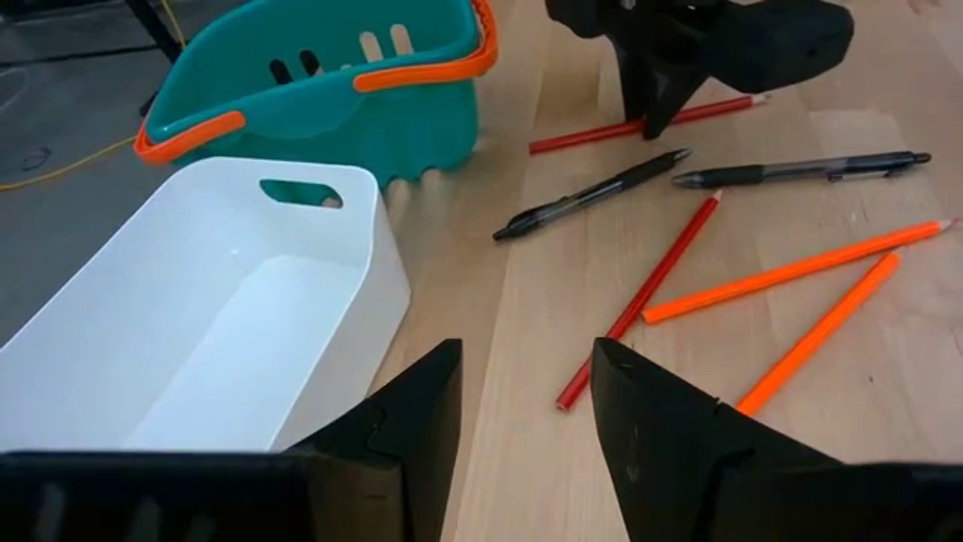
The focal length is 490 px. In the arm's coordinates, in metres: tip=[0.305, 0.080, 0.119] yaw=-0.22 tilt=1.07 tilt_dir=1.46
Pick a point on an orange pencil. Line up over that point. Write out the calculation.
Orange pencil: at (793, 360)
Spot straight below the gripper: (569, 517)
Offset right in the picture ≈ 0.111 m
Offset up in the picture ≈ 0.061 m
Picture right, in the arm's axes = (cos(yaw), sin(yaw)) = (cos(-0.22), sin(-0.22)) = (0.976, -0.218)
Picture up, in the arm's axes = (-sin(yaw), cos(yaw)) = (0.218, 0.976)
Move = offset right · picture right + offset up · picture up = 0.111 · (0.976, -0.218) + 0.061 · (0.218, 0.976) = (0.122, 0.035) m
Target = tip + move = (0.305, 0.080) + (0.122, 0.035) = (0.427, 0.115) m
Length of the move = √(0.122² + 0.035²) = 0.127 m
Already lined up (within 0.02 m)? 0.127 ≥ 0.02, so no
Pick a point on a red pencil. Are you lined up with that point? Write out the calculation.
Red pencil: at (566, 399)
Spot straight below the gripper: (569, 517)
Offset right in the picture ≈ 0.004 m
Offset up in the picture ≈ 0.051 m
Picture right, in the arm's axes = (cos(yaw), sin(yaw)) = (cos(-0.22), sin(-0.22)) = (0.976, -0.218)
Picture up, in the arm's axes = (-sin(yaw), cos(yaw)) = (0.218, 0.976)
Move = offset right · picture right + offset up · picture up = 0.004 · (0.976, -0.218) + 0.051 · (0.218, 0.976) = (0.015, 0.049) m
Target = tip + move = (0.305, 0.080) + (0.015, 0.049) = (0.320, 0.129) m
Length of the move = √(0.015² + 0.049²) = 0.051 m
Lined up (within 0.02 m)? 0.051 ≥ 0.02, so no
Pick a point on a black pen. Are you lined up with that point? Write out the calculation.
Black pen: at (536, 217)
Spot straight below the gripper: (569, 517)
Offset right in the picture ≈ -0.001 m
Offset up in the picture ≈ 0.174 m
Picture right, in the arm's axes = (cos(yaw), sin(yaw)) = (cos(-0.22), sin(-0.22)) = (0.976, -0.218)
Picture up, in the arm's axes = (-sin(yaw), cos(yaw)) = (0.218, 0.976)
Move = offset right · picture right + offset up · picture up = -0.001 · (0.976, -0.218) + 0.174 · (0.218, 0.976) = (0.037, 0.170) m
Target = tip + move = (0.305, 0.080) + (0.037, 0.170) = (0.342, 0.250) m
Length of the move = √(0.037² + 0.170²) = 0.174 m
Lined up (within 0.02 m)? 0.174 ≥ 0.02, so no
